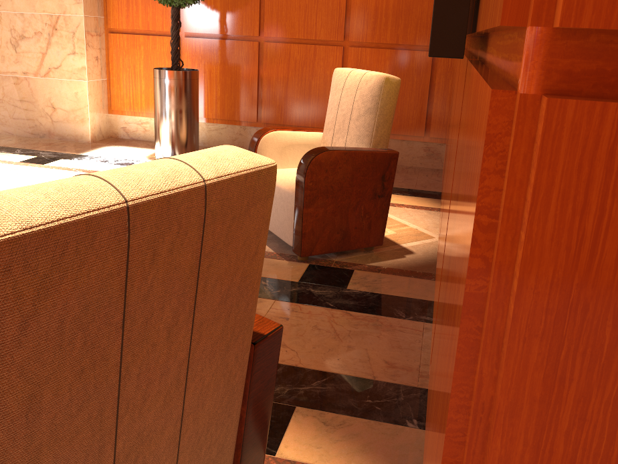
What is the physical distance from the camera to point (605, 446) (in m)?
0.50

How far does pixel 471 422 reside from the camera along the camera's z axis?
56cm

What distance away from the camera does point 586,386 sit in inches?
19.4

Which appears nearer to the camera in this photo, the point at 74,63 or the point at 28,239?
the point at 28,239

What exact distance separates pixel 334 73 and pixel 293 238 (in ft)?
3.51

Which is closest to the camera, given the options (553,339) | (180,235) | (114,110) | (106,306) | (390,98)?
(553,339)

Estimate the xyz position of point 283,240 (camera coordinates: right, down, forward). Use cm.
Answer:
(-14, 4, 323)

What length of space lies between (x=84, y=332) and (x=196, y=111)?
466 cm

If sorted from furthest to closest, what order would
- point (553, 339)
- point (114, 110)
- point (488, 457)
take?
1. point (114, 110)
2. point (488, 457)
3. point (553, 339)

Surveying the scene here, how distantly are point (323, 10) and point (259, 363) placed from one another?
4.62 meters

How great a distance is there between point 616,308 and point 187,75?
4915 millimetres

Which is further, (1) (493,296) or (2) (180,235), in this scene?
(2) (180,235)

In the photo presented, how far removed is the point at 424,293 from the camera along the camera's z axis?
111 inches

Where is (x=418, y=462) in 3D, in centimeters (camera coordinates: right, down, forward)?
(31, 65, 172)

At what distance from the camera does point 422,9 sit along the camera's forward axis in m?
5.04

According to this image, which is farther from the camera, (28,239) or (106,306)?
(106,306)

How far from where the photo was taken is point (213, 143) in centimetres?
590

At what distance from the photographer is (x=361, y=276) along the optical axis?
2978 mm

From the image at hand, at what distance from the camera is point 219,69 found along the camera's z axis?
561cm

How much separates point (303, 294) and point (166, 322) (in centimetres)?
186

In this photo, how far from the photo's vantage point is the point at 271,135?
345 cm

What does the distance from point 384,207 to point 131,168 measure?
8.18 feet

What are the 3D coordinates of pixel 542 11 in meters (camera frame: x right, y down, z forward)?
(0.17, -0.16, 0.44)
